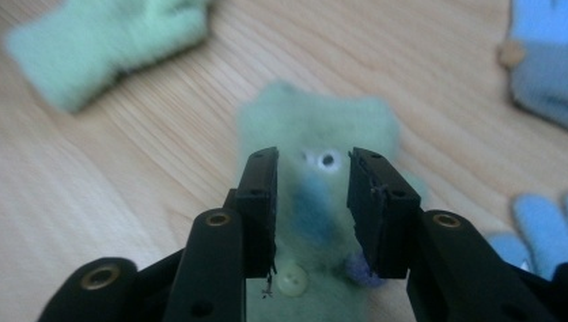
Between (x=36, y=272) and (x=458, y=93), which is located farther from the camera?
(x=458, y=93)

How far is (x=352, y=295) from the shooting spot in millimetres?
96

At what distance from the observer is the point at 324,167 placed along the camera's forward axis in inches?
4.06

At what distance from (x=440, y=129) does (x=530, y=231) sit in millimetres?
58

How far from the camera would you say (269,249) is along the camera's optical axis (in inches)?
2.78

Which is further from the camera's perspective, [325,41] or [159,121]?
[325,41]

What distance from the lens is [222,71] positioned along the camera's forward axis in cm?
16.3

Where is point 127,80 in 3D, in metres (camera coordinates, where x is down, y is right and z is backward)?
(-0.044, -0.085, -0.160)

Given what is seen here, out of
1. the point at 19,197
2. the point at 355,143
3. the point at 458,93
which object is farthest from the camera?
the point at 458,93

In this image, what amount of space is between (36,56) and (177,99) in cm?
6.9

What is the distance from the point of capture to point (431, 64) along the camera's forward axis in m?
0.165

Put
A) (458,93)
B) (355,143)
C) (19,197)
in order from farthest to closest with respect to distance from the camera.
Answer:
(458,93) → (19,197) → (355,143)

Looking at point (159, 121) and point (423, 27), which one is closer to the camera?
point (159, 121)

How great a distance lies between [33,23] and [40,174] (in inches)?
3.22

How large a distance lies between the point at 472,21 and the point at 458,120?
0.245ft

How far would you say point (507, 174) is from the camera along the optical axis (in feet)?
0.459

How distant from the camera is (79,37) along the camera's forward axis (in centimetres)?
14.7

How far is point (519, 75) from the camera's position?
0.493 ft

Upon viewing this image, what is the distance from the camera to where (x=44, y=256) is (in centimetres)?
12.5

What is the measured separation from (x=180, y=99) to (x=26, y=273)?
10.0cm

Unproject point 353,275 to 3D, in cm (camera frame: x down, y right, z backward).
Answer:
(3.7, 2.3, -9.5)

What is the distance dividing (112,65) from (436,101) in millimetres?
167

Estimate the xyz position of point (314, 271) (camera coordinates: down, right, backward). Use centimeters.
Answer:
(3.5, 1.0, -9.5)
